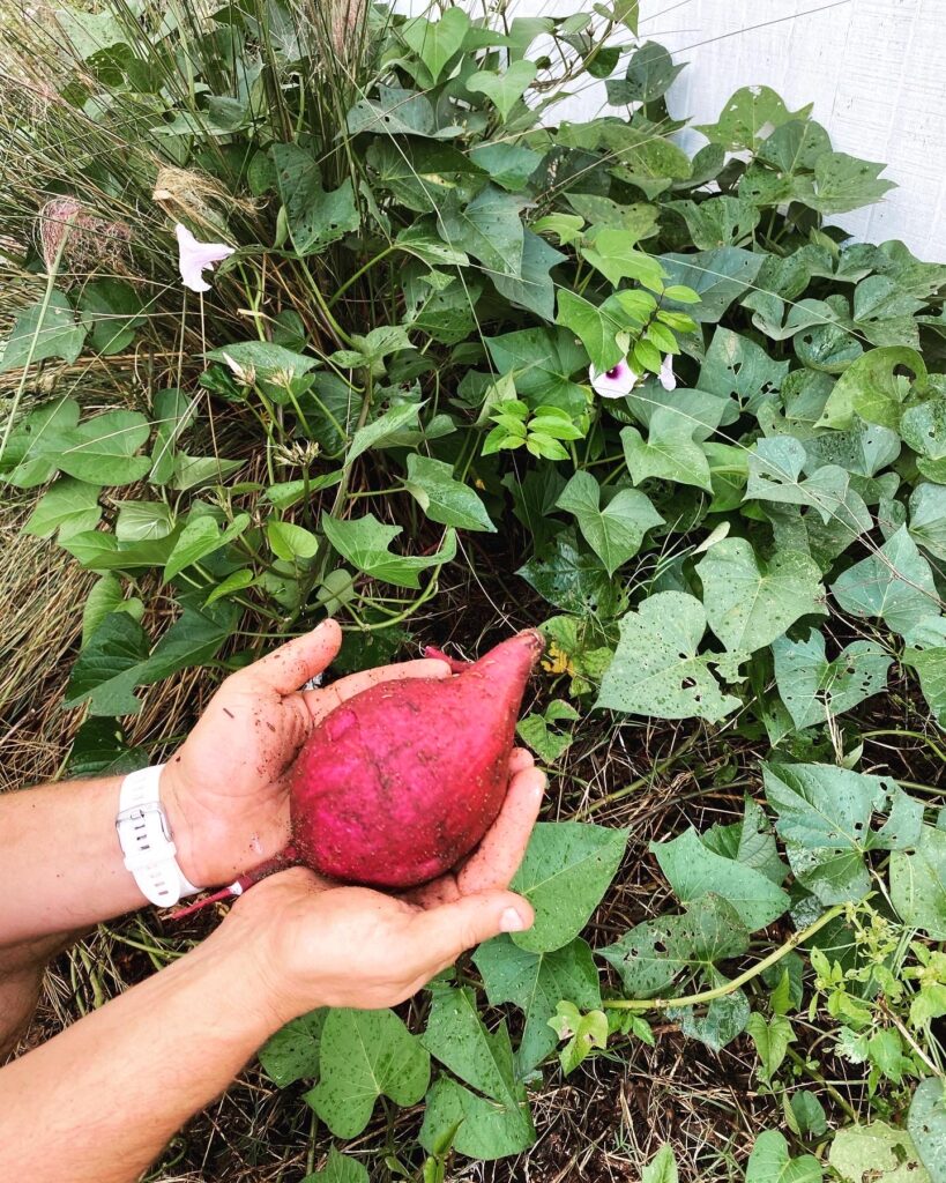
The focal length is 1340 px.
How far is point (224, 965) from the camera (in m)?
0.639
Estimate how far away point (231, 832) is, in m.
0.728
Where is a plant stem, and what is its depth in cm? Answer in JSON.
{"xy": [737, 980], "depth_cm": 69.6}
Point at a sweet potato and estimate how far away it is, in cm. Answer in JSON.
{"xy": [406, 775], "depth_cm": 64.9}
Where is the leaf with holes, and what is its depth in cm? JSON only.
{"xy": [478, 1071], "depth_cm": 70.1}
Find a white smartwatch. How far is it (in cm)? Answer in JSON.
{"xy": [149, 840], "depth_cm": 74.3}
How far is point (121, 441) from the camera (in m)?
0.793
